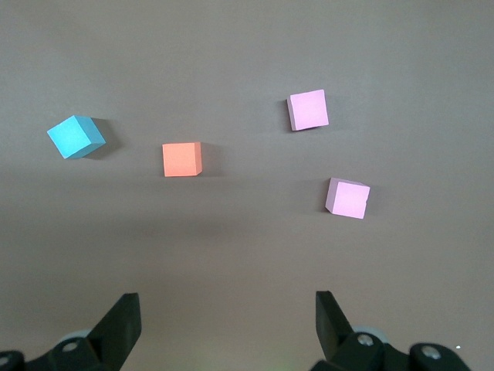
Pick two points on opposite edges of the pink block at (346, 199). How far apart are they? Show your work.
True size ≈ 6.4 cm
Edge pixels: (344, 215), (350, 181)
Size in pixels = sqrt((350 - 344)^2 + (215 - 181)^2) = 35 px
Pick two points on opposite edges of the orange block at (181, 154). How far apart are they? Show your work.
True size ≈ 5.9 cm
Edge pixels: (181, 143), (183, 175)
Size in pixels = sqrt((183 - 181)^2 + (175 - 143)^2) = 32 px
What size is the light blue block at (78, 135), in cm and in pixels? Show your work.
True size ≈ 7.9 cm
Edge pixels: (57, 148), (95, 125)
Size in pixels = sqrt((95 - 57)^2 + (148 - 125)^2) = 44 px
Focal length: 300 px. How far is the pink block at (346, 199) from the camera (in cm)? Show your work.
Distance = focal length * true size / size in pixels = 300 * 6.4 / 35 = 54.9 cm
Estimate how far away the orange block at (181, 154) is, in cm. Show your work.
Distance = focal length * true size / size in pixels = 300 * 5.9 / 32 = 55.3 cm
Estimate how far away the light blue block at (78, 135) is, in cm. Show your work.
Distance = focal length * true size / size in pixels = 300 * 7.9 / 44 = 53.9 cm
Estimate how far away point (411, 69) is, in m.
0.56
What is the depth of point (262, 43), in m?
0.56
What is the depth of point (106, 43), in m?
0.57
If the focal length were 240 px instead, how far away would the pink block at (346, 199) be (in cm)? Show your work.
Distance = focal length * true size / size in pixels = 240 * 6.4 / 35 = 43.9 cm
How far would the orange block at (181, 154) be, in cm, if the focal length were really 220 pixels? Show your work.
Distance = focal length * true size / size in pixels = 220 * 5.9 / 32 = 40.6 cm
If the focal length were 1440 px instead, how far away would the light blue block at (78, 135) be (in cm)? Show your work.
Distance = focal length * true size / size in pixels = 1440 * 7.9 / 44 = 258.5 cm
